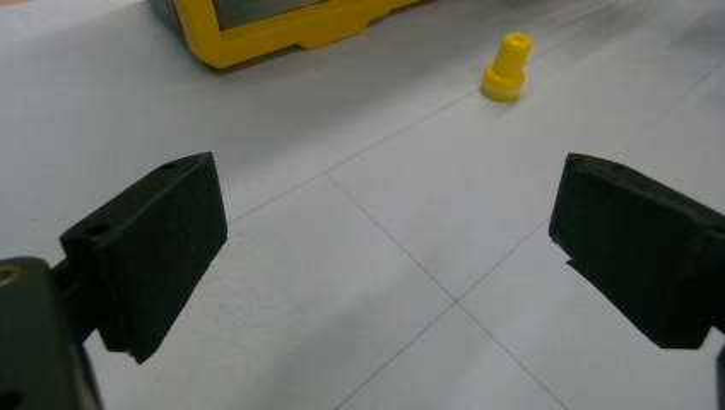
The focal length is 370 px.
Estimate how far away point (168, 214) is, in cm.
7.4
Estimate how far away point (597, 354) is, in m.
0.14
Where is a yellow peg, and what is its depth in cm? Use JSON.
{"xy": [501, 82], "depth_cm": 23.6}
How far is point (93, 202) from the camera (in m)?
0.17
